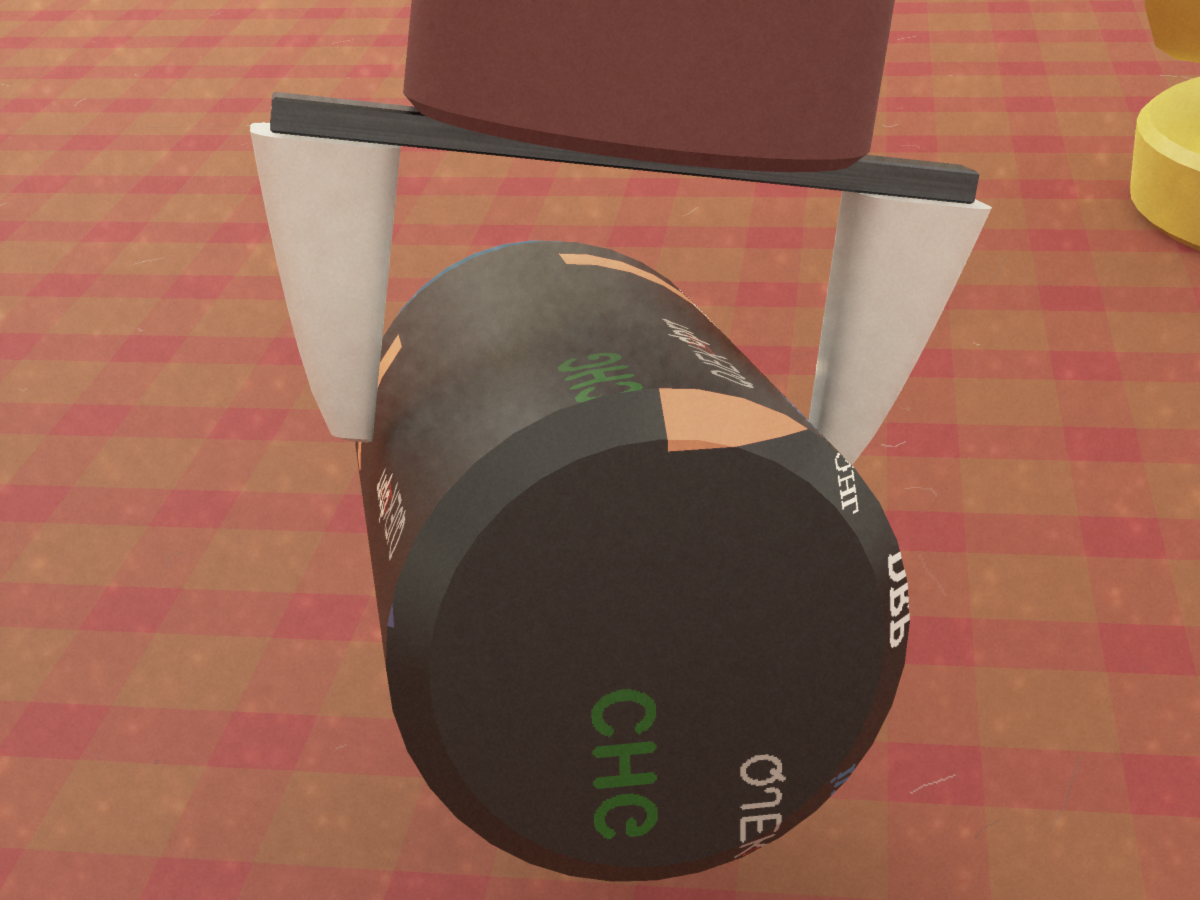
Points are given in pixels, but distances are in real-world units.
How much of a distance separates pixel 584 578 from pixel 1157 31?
18.49 inches

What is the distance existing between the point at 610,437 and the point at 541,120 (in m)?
0.054

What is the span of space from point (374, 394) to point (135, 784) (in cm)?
14.6

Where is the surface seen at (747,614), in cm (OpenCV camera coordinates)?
(2.2, 2.5, 27.4)

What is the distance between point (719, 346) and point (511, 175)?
46.2cm

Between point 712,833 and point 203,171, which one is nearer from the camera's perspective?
point 712,833

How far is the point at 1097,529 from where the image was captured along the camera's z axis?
1.629 ft

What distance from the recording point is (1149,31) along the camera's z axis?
2.934 feet

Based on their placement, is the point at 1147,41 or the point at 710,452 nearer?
the point at 710,452

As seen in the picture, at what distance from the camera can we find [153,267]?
690 millimetres

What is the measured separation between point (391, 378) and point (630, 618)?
0.309 ft

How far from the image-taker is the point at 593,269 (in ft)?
1.147

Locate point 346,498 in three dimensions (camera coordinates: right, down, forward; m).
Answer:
(-0.073, 0.014, 0.530)

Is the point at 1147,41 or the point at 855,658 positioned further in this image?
the point at 1147,41

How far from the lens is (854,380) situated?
33.5cm

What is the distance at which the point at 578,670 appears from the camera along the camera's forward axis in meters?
0.272

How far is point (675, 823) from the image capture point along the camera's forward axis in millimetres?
283

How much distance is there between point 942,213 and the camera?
1.066ft

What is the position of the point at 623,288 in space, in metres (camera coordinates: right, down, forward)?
(0.004, -0.030, 0.336)

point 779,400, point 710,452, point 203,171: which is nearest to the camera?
point 710,452

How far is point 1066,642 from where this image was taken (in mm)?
451

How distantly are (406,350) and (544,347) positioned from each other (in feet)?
0.186

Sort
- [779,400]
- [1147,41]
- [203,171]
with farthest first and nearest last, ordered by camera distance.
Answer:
[1147,41], [203,171], [779,400]
